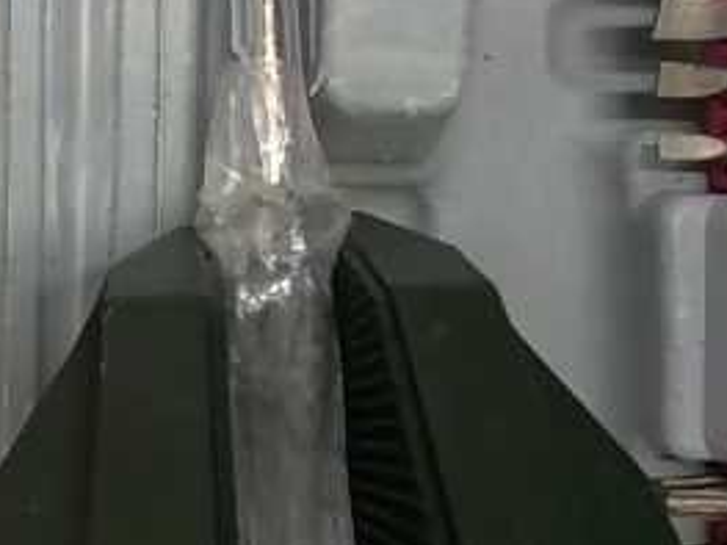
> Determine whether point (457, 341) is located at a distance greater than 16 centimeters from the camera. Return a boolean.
False
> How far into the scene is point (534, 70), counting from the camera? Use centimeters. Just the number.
12.7
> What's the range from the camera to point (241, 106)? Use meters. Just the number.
0.105
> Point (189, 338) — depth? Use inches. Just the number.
3.0
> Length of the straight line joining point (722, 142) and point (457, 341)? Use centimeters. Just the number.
6.0
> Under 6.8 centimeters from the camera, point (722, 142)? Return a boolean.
False
